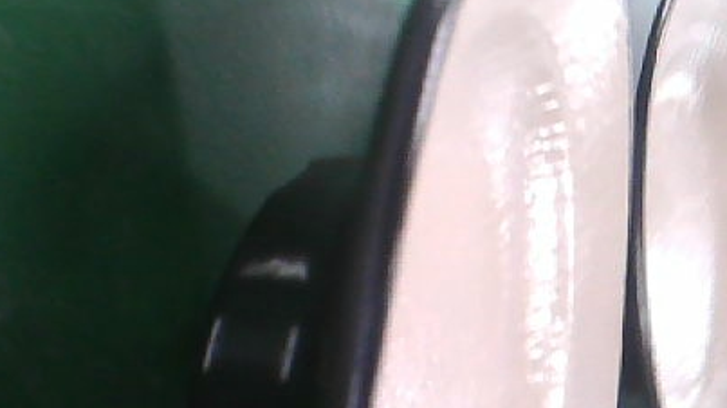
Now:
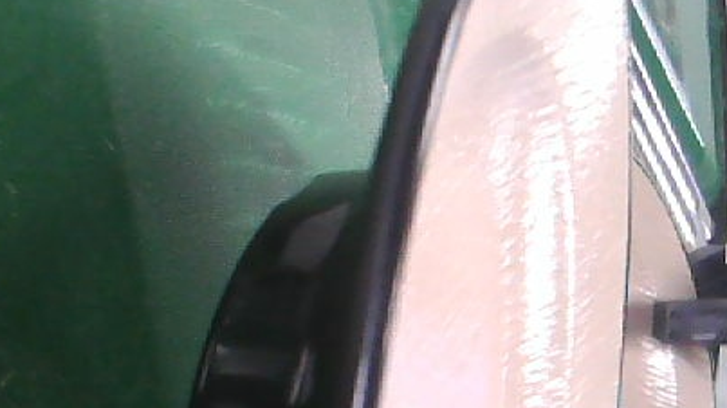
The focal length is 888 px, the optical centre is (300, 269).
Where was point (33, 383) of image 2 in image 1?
[34, 318]
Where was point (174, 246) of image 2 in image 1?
[225, 126]
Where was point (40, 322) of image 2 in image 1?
[44, 232]
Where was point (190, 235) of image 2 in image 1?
[247, 111]
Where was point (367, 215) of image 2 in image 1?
on the gripper
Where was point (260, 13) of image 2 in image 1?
out of view
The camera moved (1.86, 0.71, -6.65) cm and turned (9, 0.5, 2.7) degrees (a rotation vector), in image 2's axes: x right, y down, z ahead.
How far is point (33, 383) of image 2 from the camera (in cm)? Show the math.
In image 1: (34, 318)
Lens distortion: small
Without the rotation = (34, 318) rotated by (-9, -0.5, -2.7) degrees = (25, 474)
Shift in y = 474 - 383 = 91 px
Pixels from centre = 474 - 269 = 205 px
Depth = (focal length * move down - pixels from centre * move ahead) / shift = (888 * 0.71 - 205 * (-6.65)) / 91 = (630.48 - (-1363.25)) / 91 = 1993.73 / 91 = 21.9 cm
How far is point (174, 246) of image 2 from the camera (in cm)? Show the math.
In image 1: (225, 126)
Lens distortion: small
Without the rotation = (225, 126) rotated by (-9, -0.5, -2.7) degrees = (215, 270)
Shift in x = 215 - 174 = 41 px
Pixels from centre = 215 - 300 = -85 px
Depth = (focal length * move right - pixels from centre * move ahead) / shift = (888 * 1.86 - (-85) * (-6.65)) / 41 = (1651.68 - 565.25) / 41 = 1086.43 / 41 = 26.5 cm
